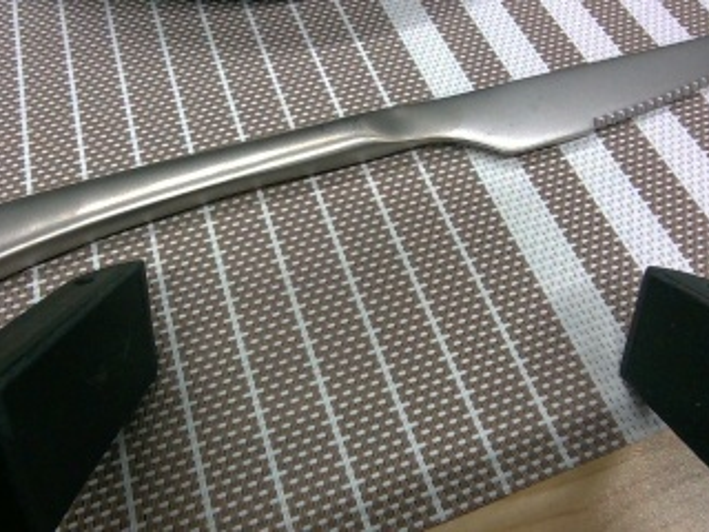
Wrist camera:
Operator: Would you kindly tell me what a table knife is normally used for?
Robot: It is normally used for cutting food at a meal.
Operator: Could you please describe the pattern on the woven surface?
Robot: It has pale stripes of differing widths running across a brown and white woven texture.
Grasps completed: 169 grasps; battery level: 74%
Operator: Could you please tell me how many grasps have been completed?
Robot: 169 grasps
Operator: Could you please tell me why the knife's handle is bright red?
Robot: The knife's handle isn't red; it is a silvery metal colour.
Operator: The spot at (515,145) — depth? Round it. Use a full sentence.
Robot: From the look of it, the spot at (515,145) is 12 cm from the camera.
